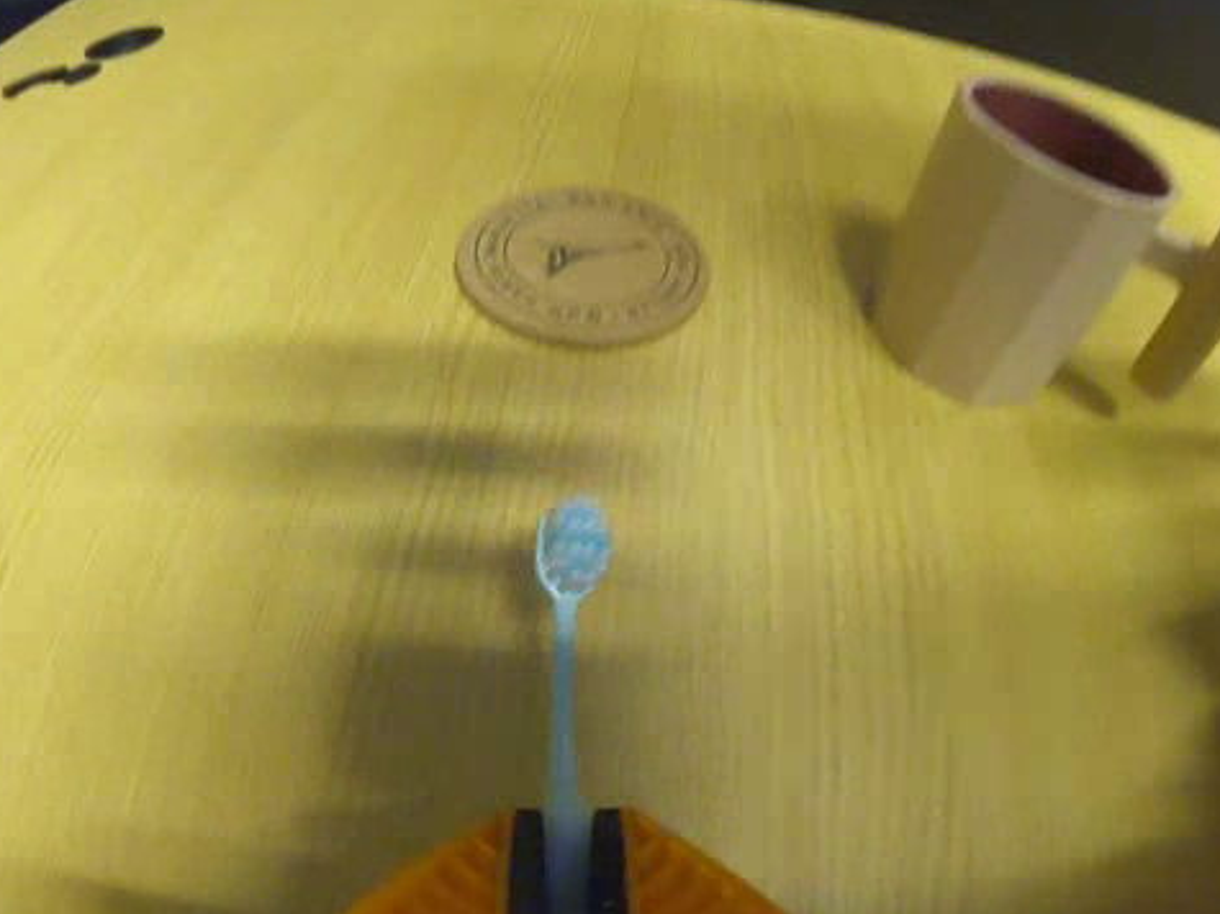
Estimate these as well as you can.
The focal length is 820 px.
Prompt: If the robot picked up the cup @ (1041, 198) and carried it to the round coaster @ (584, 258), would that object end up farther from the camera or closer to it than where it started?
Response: farther

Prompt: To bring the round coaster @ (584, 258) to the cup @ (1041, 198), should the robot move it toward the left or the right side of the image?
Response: right

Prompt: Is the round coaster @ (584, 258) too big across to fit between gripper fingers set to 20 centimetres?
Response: no

